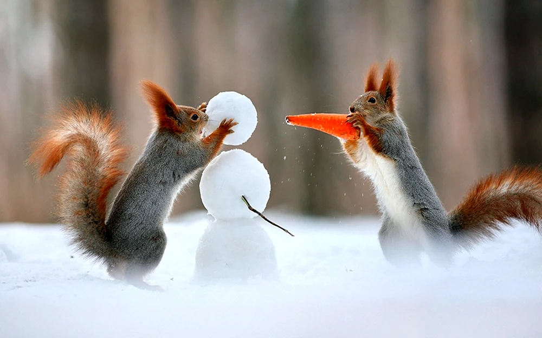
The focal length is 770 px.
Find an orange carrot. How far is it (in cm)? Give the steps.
Pixel: (326, 124)
Edges: (286, 116), (359, 131)
Span in the image = √((359 − 286)² + (131 − 116)²) = 75 px
Physical span ≈ 9.0 cm
Distance from the camera = focal length × physical span / span in the image = 770 × 9.0 / 75 = 92.4 cm
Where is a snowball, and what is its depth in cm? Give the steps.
Pixel: (235, 252)
Edges: (196, 255), (274, 248)
Span in the image = √((274 − 196)² + (255 − 248)²) = 78 px
Physical span ≈ 8.7 cm
Distance from the camera = focal length × physical span / span in the image = 770 × 8.7 / 78 = 85.9 cm
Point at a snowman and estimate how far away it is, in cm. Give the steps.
Pixel: (233, 200)
Edges: (233, 91), (236, 278)
Span in the image = √((236 − 233)² + (278 − 91)²) = 187 px
Physical span ≈ 21.5 cm
Distance from the camera = focal length × physical span / span in the image = 770 × 21.5 / 187 = 88.5 cm
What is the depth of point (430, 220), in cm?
89.9
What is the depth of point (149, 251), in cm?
86.7
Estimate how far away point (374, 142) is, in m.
0.933
